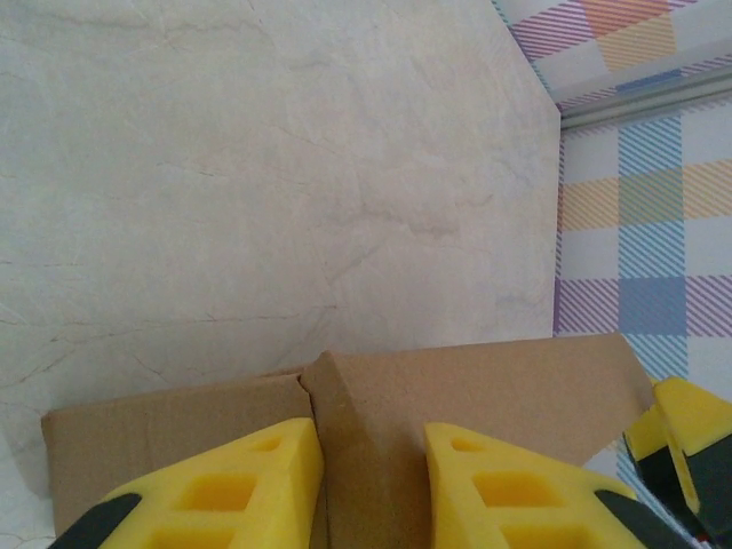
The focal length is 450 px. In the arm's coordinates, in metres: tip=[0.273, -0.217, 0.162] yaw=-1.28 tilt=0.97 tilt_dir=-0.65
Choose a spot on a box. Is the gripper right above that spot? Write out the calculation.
Box: at (458, 383)
Spot straight below the gripper: (363, 445)
Offset right in the picture ≈ 0.038 m
Offset up in the picture ≈ 0.007 m
Picture right, in the arm's axes = (cos(yaw), sin(yaw)) = (cos(-1.28), sin(-1.28)) = (0.287, -0.958)
Picture up, in the arm's axes = (-sin(yaw), cos(yaw)) = (0.958, 0.287)
Move = offset right × picture right + offset up × picture up = 0.038 × (0.287, -0.958) + 0.007 × (0.958, 0.287) = (0.018, -0.034) m
Target = tip + move = (0.273, -0.217) + (0.018, -0.034) = (0.291, -0.251) m
Length of the move = √(0.018² + (-0.034)²) = 0.038 m
Lined up (within 0.02 m)? 0.038 ≥ 0.02, so no
